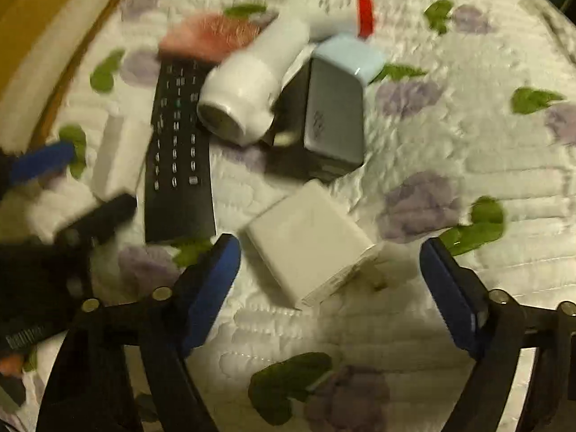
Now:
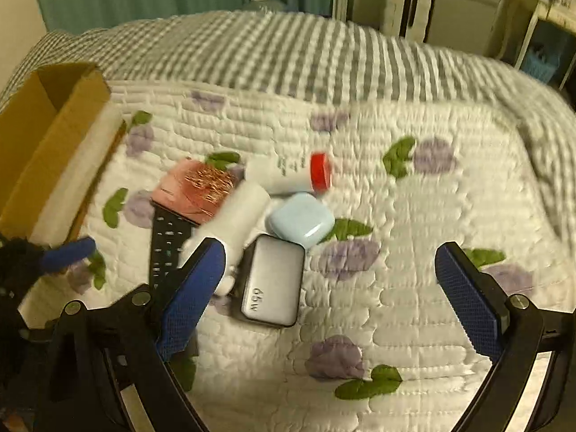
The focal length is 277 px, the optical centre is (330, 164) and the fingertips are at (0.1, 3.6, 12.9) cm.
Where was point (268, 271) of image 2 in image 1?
[329, 95]
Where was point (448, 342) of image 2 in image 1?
[547, 165]
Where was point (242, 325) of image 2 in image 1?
[284, 182]
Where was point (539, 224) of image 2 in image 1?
out of view
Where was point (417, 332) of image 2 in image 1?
[512, 157]
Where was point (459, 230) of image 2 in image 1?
[515, 75]
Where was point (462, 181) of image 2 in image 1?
[505, 41]
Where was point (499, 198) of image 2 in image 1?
[540, 60]
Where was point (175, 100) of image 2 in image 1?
out of view
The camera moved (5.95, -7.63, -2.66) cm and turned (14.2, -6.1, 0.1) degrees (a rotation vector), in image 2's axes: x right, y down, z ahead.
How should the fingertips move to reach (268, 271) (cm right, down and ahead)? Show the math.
Same point in image 1: (329, 95)
Lens distortion: too large to triangulate
Depth ~ 18.3 cm
Right of the camera ~ -4.4 cm
Down from the camera ~ 7.6 cm
Offset = (right, down, depth) - fingertips = (-4.4, 7.6, 18.3) - (0.1, 3.6, 12.9) = (-4.5, 4.0, 5.4) cm
Between the fingers? no
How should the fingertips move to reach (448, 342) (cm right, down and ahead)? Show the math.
Same point in image 1: (547, 165)
Lens distortion: too large to triangulate
Depth ~ 12.8 cm
Right of the camera ~ 7.0 cm
Down from the camera ~ 10.5 cm
Offset = (right, down, depth) - fingertips = (7.0, 10.5, 12.8) - (0.1, 3.6, 12.9) = (6.9, 6.9, -0.1) cm
Between the fingers? no
